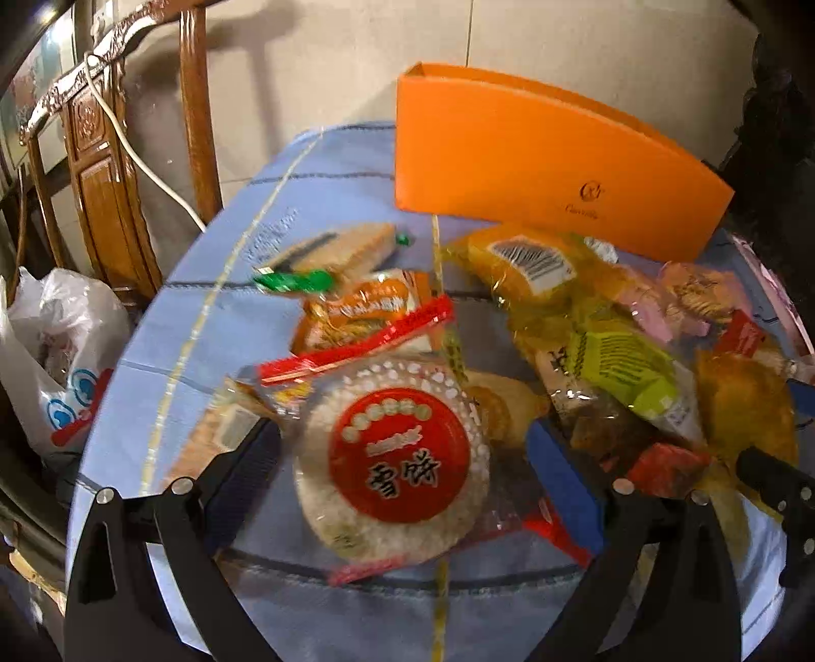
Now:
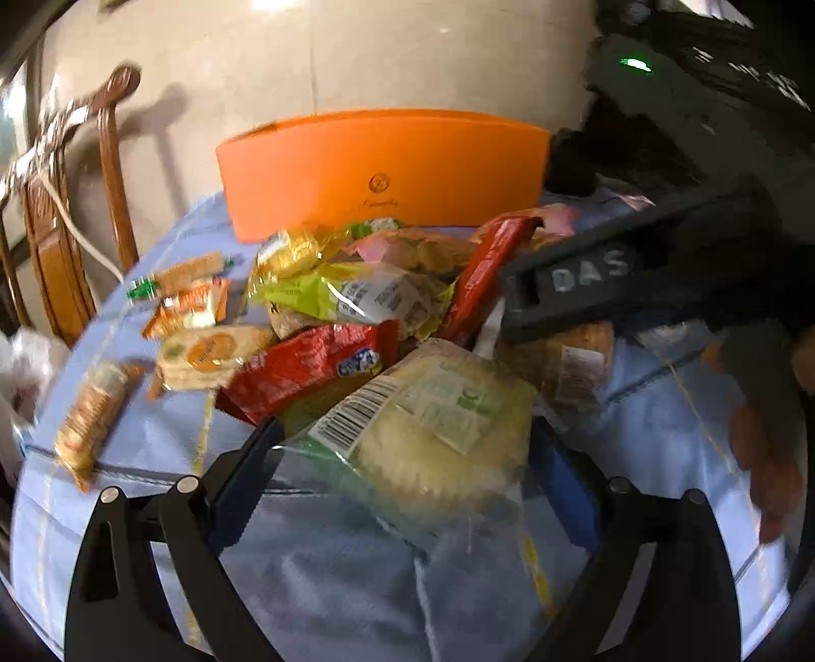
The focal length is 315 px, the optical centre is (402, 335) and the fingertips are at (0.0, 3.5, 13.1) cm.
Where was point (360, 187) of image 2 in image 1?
[569, 188]
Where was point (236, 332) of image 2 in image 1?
[500, 390]
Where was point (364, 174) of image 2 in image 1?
[577, 175]
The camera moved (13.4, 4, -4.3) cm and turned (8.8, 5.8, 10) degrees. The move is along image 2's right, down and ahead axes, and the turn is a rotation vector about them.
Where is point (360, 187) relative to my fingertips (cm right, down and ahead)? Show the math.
Match in image 1: (569, 188)
Lens distortion: too large to triangulate
Estimated depth ≈ 27.4 cm
Right of the camera ≈ -4.0 cm
Down from the camera ≈ -14.1 cm
From the fingertips = (right, down, depth) - fingertips = (-4.0, -14.1, 27.4) - (0.0, 3.5, 13.1) = (-4.0, -17.6, 14.3) cm
Between the fingers? no
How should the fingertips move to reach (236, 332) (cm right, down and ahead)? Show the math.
Match in image 1: (500, 390)
Lens distortion: too large to triangulate
Estimated depth ≈ 17.3 cm
Right of the camera ≈ -10.2 cm
Down from the camera ≈ -0.2 cm
From the fingertips = (right, down, depth) - fingertips = (-10.2, -0.2, 17.3) - (0.0, 3.5, 13.1) = (-10.2, -3.7, 4.2) cm
Between the fingers? no
